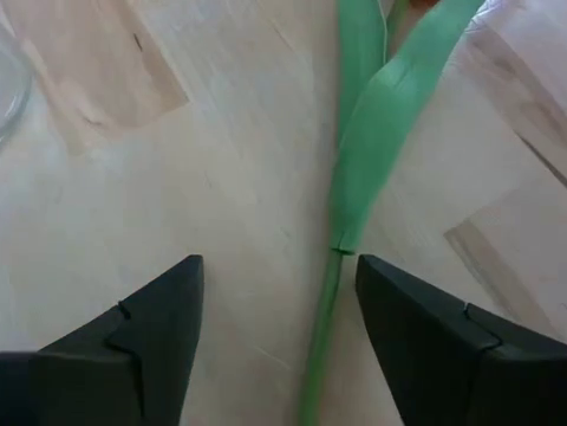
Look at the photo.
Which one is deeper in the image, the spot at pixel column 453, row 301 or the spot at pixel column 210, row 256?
The spot at pixel column 210, row 256
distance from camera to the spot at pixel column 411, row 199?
About 11.5 centimetres
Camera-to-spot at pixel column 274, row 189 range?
About 11.1 centimetres
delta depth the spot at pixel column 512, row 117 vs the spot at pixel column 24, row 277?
About 2.6 centimetres
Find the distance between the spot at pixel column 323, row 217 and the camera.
About 11.1 centimetres
